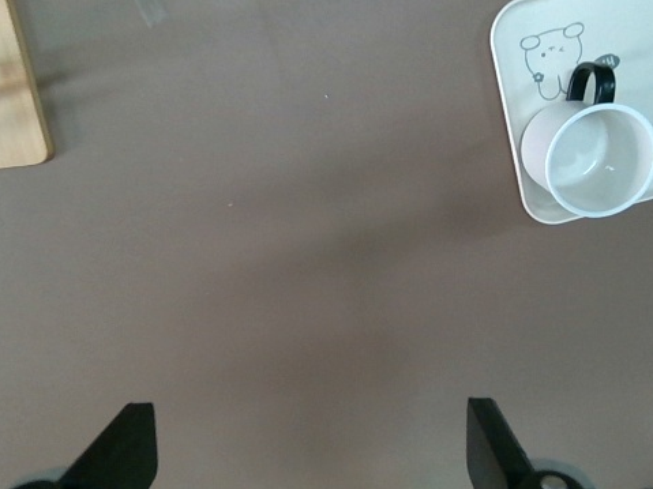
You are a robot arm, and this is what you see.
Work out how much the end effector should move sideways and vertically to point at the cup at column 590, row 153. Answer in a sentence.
I'd say 24.7 cm to the right and 9.0 cm up.
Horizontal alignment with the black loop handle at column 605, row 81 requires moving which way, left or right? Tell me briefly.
Right, no doubt.
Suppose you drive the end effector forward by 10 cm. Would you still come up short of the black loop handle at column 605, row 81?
Yes
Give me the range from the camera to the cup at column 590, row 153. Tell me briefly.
Roughly 51.4 cm.
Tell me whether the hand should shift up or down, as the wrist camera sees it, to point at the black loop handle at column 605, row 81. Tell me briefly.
Looks like up.
